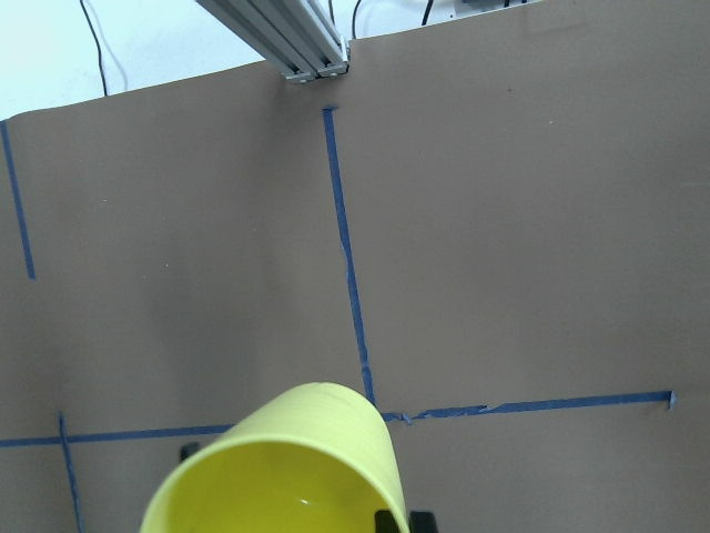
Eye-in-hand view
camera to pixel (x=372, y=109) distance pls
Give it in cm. The distance from the camera to pixel (x=372, y=109) is 53.5cm.
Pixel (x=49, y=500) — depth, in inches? The z-distance from the camera to pixel (x=49, y=500) is 26.1in.
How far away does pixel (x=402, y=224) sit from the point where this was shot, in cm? Looking through the camera, pixel (x=402, y=224) is about 54.2cm away.
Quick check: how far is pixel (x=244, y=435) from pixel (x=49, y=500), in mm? In the real scene, pixel (x=244, y=435) and pixel (x=49, y=500) are separated by 668mm, point to point.
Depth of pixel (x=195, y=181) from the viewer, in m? Pixel (x=195, y=181) is at a depth of 0.580m.
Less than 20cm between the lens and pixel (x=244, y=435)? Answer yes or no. Yes.
